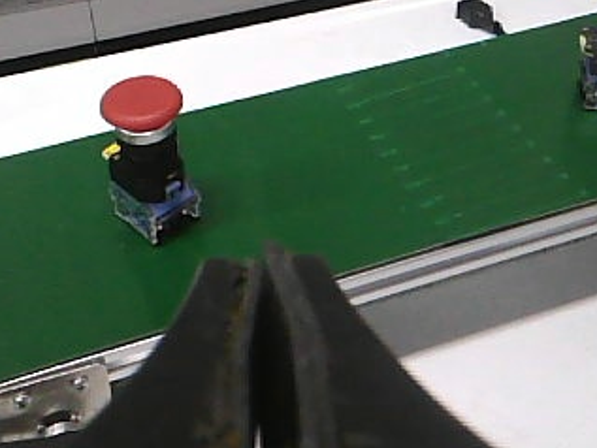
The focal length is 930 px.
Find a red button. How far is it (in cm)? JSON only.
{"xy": [144, 102], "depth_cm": 41.7}
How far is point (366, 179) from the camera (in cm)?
48.0
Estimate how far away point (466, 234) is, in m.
0.445
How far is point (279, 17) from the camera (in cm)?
75.9
